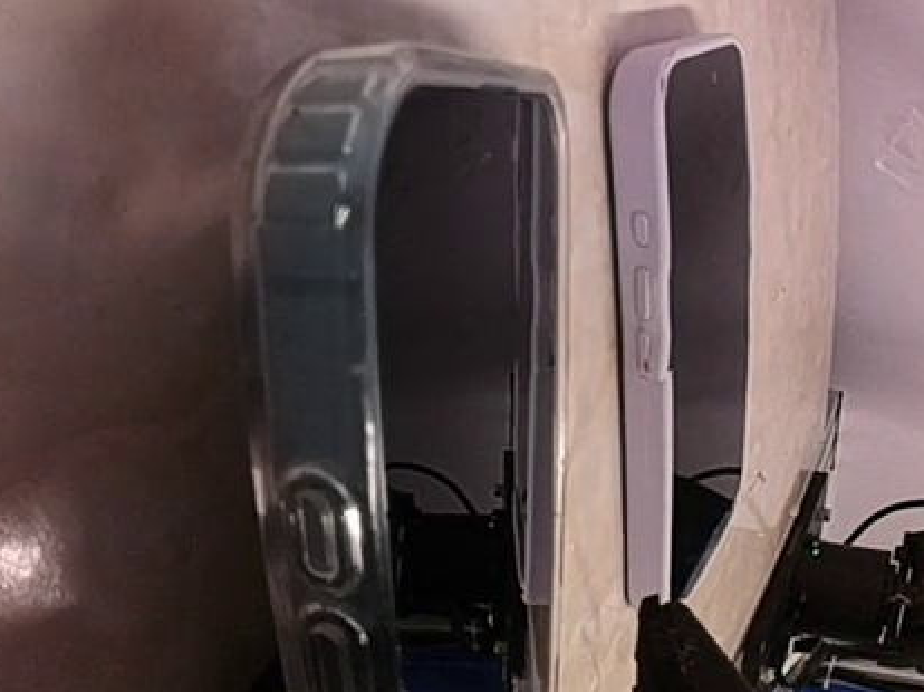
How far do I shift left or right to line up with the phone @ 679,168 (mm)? Right by 40 millimetres.
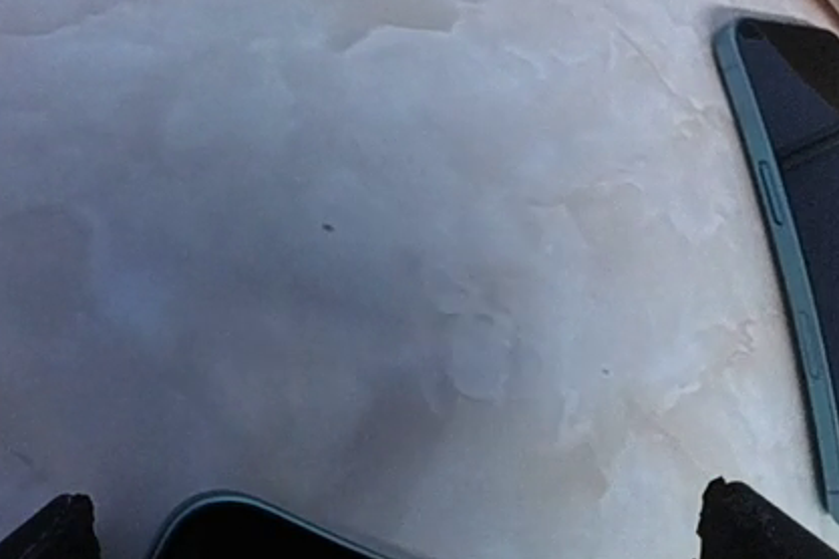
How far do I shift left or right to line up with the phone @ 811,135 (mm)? Right by 119 millimetres.
